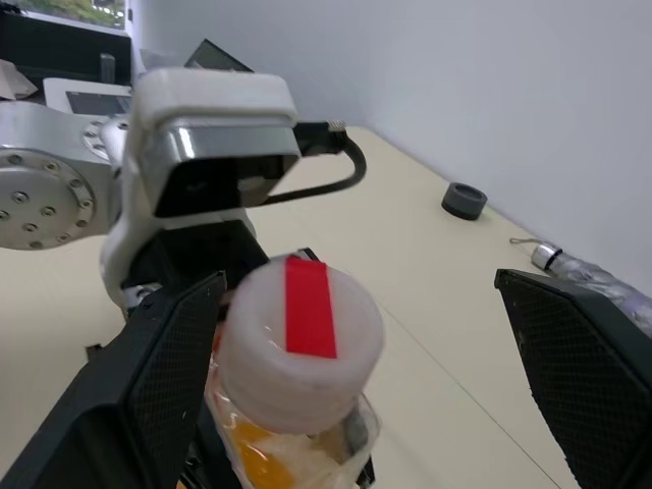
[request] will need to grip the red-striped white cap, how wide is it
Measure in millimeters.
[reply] 38 mm
